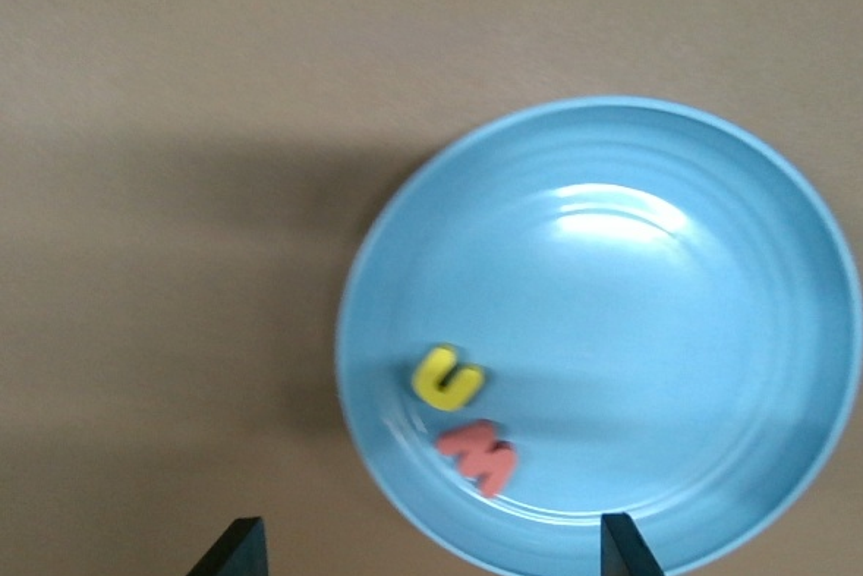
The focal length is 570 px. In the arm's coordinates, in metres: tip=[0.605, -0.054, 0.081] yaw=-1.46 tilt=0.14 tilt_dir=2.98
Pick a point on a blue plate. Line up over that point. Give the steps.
Blue plate: at (704, 329)
Going straight down, the gripper lands at: (451, 415)
Offset right in the picture ≈ 0.103 m
Offset up in the picture ≈ 0.036 m
Picture right, in the arm's axes = (cos(yaw), sin(yaw)) = (cos(-1.46), sin(-1.46)) = (0.111, -0.994)
Picture up, in the arm's axes = (-sin(yaw), cos(yaw)) = (0.994, 0.111)
Move = offset right × picture right + offset up × picture up = 0.103 × (0.111, -0.994) + 0.036 × (0.994, 0.111) = (0.047, -0.098) m
Target = tip + move = (0.605, -0.054) + (0.047, -0.098) = (0.652, -0.152) m
Length of the move = √(0.047² + (-0.098)²) = 0.109 m
Lined up before moving (within 0.02 m)? 0.109 ≥ 0.02, so no
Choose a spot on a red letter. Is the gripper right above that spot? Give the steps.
Red letter: at (482, 453)
Going straight down, the gripper lands at: (451, 415)
Offset right in the picture ≈ 0.013 m
Offset up in the picture ≈ -0.018 m
Picture right, in the arm's axes = (cos(yaw), sin(yaw)) = (cos(-1.46), sin(-1.46)) = (0.111, -0.994)
Picture up, in the arm's axes = (-sin(yaw), cos(yaw)) = (0.994, 0.111)
Move = offset right × picture right + offset up × picture up = 0.013 × (0.111, -0.994) + (-0.018) × (0.994, 0.111) = (-0.016, -0.015) m
Target = tip + move = (0.605, -0.054) + (-0.016, -0.015) = (0.589, -0.069) m
Length of the move = √((-0.016)² + (-0.015)²) = 0.022 m
Lined up (within 0.02 m)? 0.022 ≥ 0.02, so no
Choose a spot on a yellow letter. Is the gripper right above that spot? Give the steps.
Yellow letter: at (447, 377)
Going straight down, the gripper lands at: (451, 415)
Offset right in the picture ≈ -0.002 m
Offset up in the picture ≈ 0.015 m
Picture right, in the arm's axes = (cos(yaw), sin(yaw)) = (cos(-1.46), sin(-1.46)) = (0.111, -0.994)
Picture up, in the arm's axes = (-sin(yaw), cos(yaw)) = (0.994, 0.111)
Move = offset right × picture right + offset up × picture up = -0.002 × (0.111, -0.994) + 0.015 × (0.994, 0.111) = (0.015, 0.004) m
Target = tip + move = (0.605, -0.054) + (0.015, 0.004) = (0.620, -0.050) m
Length of the move = √(0.015² + 0.004²) = 0.016 m
Lined up (within 0.02 m)? 0.016 < 0.02, so yes
